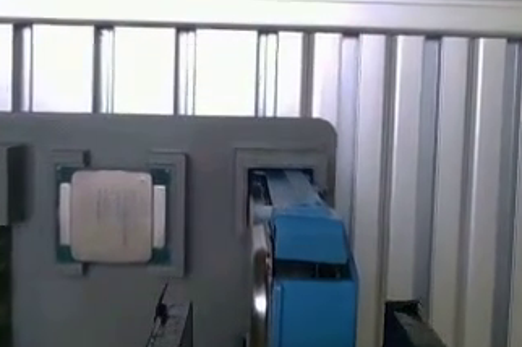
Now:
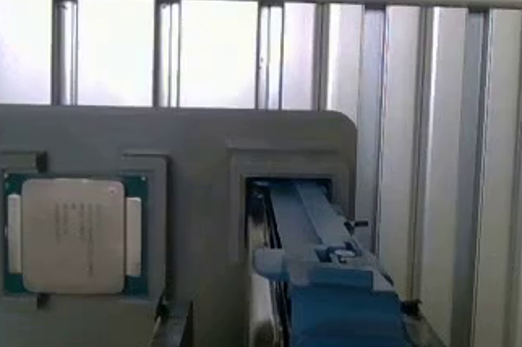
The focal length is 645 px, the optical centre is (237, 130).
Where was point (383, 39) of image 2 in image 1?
[357, 60]
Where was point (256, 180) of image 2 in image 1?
[256, 170]
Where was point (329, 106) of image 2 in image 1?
[315, 113]
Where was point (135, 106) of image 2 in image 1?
[159, 114]
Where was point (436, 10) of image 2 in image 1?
[400, 37]
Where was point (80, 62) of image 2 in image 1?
[115, 77]
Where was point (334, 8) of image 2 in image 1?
[319, 36]
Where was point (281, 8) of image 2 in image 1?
[276, 36]
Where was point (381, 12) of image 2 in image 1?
[357, 38]
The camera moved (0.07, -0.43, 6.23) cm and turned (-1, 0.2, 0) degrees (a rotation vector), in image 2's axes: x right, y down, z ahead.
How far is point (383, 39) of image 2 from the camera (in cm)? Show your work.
Same point in image 1: (357, 60)
Lens distortion: small
With the camera's turn undone = (357, 60) rotated by (1, -0.2, 0) degrees = (355, 49)
Disparity in x = 355 − 383 = -28 px
Pixels from centre = 355 − 237 = 118 px
Depth = (focal length × move right − pixels from centre × move ahead) / disparity = (645 × 0.07 − 118 × 6.23) / (-28) = (45.15 − 735.14) / (-28) = -689.99 / (-28) = 24.6 cm
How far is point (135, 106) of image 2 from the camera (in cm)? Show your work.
Same point in image 1: (159, 114)
Lens distortion: small
With the camera's turn undone = (159, 114) rotated by (1, -0.2, 0) degrees = (157, 103)
Disparity in x = 157 − 135 = 22 px
Pixels from centre = 157 − 237 = -80 px
Depth = (focal length × move right − pixels from centre × move ahead) / disparity = (645 × 0.07 − (-80) × 6.23) / 22 = (45.15 − (-498.4)) / 22 = 543.55 / 22 = 24.7 cm
